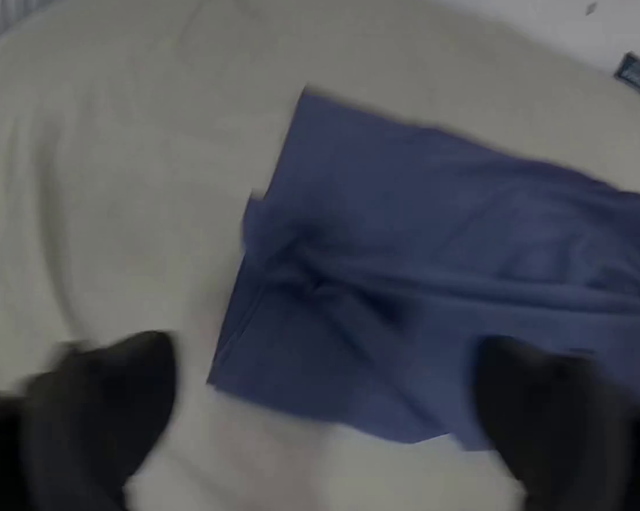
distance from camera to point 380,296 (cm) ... 24
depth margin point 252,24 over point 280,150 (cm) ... 12
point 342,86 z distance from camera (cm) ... 35
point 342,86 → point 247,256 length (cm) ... 25
